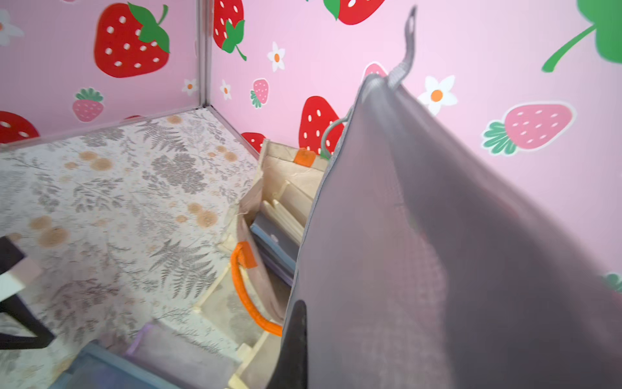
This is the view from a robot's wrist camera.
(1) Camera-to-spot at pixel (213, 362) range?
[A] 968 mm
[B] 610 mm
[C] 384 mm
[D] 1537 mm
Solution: C
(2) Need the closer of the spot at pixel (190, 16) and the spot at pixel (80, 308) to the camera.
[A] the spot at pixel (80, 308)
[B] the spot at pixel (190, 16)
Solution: A
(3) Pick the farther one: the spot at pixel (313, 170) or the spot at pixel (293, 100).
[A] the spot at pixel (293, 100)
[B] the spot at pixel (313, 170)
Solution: A
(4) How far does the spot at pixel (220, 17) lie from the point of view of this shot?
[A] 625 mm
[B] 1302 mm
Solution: A
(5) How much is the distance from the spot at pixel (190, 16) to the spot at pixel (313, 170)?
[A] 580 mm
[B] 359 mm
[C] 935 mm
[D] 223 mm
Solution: A
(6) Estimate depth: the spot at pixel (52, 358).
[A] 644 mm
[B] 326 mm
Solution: B
